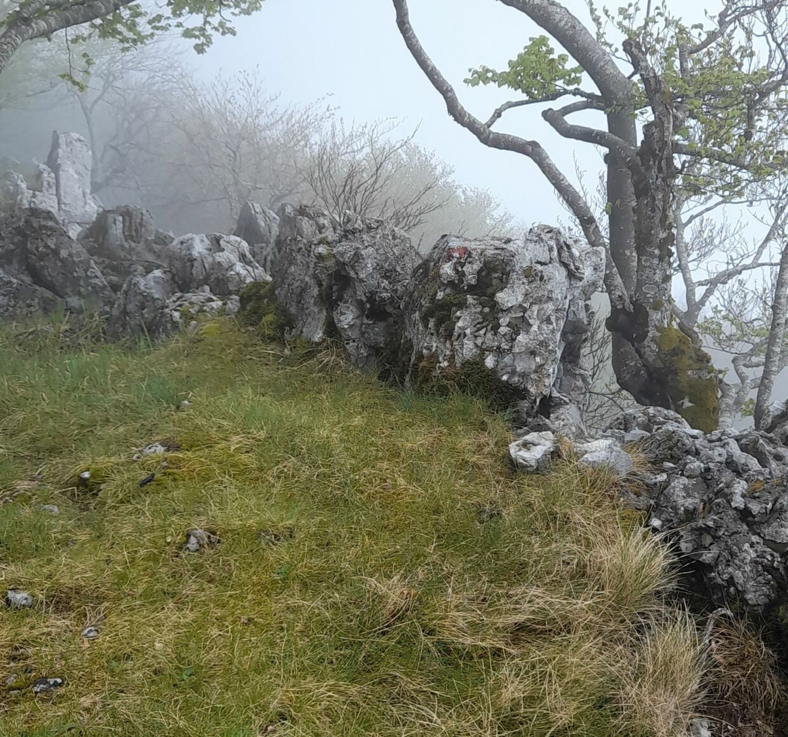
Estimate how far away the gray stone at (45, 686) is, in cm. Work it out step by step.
Opposite edges: (31, 687), (64, 681)
Actual size: about 14.8 cm
Size in pixels = sqrt((64 - 31)^2 + (687 - 681)^2) = 34 px
Focal length: about 520 px
Depth = focal length * actual size / size in pixels = 520 * 14.8 / 34 = 226.4 cm
